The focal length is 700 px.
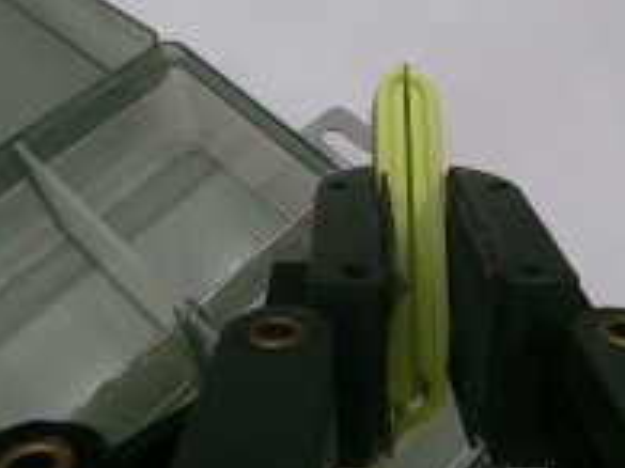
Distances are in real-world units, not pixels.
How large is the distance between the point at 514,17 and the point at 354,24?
59mm

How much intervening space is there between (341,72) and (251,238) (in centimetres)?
7.1

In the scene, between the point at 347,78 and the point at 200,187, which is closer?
the point at 200,187

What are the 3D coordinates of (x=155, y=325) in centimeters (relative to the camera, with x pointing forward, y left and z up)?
(18.7, 4.1, -2.4)

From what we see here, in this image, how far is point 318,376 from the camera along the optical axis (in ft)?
0.217

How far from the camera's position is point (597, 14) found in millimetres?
250

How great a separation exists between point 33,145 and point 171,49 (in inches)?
1.71

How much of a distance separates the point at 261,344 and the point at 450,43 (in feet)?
0.644

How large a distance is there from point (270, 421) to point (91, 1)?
188 mm

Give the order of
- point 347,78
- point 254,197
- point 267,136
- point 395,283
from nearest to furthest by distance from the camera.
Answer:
point 395,283 < point 267,136 < point 254,197 < point 347,78

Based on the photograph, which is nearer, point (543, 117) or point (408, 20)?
point (543, 117)

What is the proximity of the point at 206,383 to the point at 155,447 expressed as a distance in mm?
12

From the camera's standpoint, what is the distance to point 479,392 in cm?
8.2

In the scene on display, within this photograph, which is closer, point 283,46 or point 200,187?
point 200,187

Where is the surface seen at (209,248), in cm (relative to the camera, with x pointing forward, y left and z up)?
(19.9, 2.9, -0.4)

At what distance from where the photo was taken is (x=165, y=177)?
0.694 feet

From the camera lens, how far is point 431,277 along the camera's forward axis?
0.094m

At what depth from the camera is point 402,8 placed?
252 millimetres

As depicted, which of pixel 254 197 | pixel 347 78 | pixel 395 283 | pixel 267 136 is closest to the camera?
pixel 395 283

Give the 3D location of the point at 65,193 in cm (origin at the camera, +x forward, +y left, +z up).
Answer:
(16.2, 5.6, 0.9)

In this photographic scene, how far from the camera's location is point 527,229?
0.086 metres

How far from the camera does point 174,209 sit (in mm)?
206

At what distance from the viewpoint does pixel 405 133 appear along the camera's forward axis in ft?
0.321
